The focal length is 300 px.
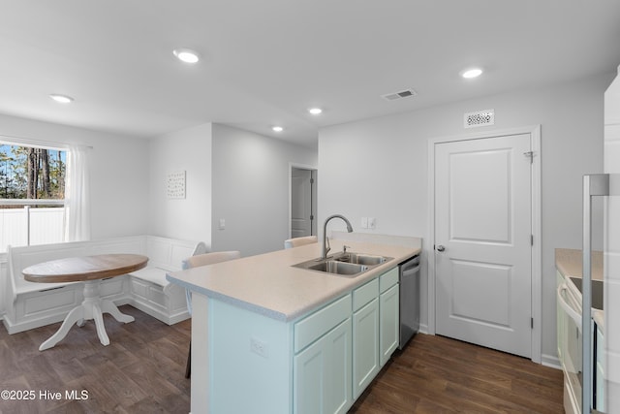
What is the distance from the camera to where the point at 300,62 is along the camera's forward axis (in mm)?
2148

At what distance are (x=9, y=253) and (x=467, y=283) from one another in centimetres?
487

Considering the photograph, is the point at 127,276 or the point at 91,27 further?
the point at 127,276

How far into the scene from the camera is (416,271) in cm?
290

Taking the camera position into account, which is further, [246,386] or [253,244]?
[253,244]

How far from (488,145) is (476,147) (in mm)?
103

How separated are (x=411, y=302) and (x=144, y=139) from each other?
14.7 feet

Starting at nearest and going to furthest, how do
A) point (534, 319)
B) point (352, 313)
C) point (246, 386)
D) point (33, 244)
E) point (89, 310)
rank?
point (246, 386) < point (352, 313) < point (534, 319) < point (89, 310) < point (33, 244)

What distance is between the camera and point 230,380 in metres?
1.57

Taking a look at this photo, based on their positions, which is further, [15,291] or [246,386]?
[15,291]

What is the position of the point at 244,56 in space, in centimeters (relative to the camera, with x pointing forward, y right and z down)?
(206, -46, -105)

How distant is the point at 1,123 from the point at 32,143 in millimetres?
332

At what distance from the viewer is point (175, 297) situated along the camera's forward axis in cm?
344

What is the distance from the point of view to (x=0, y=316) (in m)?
3.43

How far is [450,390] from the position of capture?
2.16 meters

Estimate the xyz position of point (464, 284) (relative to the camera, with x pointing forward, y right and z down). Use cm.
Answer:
(287, 150, 75)

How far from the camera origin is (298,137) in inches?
180

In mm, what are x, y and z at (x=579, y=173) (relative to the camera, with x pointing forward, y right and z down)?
(2377, 2162, -272)

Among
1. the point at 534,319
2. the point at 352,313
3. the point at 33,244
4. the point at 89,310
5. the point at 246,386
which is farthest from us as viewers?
the point at 33,244

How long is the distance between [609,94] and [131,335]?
153 inches

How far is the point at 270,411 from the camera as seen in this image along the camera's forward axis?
1.40 m

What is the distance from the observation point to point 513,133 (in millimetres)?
2613

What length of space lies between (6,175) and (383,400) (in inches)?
185
